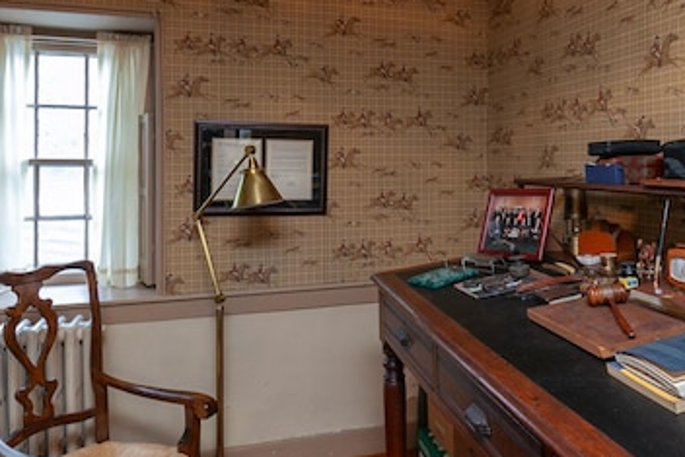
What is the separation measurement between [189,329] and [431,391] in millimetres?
1431

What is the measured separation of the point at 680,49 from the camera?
1.50m

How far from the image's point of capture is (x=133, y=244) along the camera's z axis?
9.12ft

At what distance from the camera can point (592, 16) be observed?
1889 millimetres

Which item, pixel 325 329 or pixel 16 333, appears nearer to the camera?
pixel 16 333

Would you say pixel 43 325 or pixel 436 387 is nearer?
pixel 436 387

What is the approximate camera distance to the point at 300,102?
2631 millimetres

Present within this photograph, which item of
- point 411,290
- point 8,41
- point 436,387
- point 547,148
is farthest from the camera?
point 8,41

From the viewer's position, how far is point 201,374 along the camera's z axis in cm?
264

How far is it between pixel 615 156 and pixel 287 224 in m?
1.57

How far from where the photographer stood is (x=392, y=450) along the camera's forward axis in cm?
195

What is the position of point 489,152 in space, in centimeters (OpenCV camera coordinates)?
(73, -38, 278)

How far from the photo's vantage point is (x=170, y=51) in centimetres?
252

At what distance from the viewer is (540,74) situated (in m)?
2.28

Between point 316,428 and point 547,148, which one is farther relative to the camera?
point 316,428

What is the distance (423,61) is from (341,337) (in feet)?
4.42

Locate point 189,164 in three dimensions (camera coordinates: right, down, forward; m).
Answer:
(-0.62, -0.28, 2.59)

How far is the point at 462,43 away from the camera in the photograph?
2.73 meters

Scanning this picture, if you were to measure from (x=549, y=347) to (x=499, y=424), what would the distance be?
0.18m

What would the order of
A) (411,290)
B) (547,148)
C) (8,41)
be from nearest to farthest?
(411,290) → (547,148) → (8,41)

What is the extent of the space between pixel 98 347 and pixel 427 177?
149 centimetres

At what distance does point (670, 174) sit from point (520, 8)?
143 cm

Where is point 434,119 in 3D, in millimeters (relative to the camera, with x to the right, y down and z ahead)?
(453, -528, 2734)
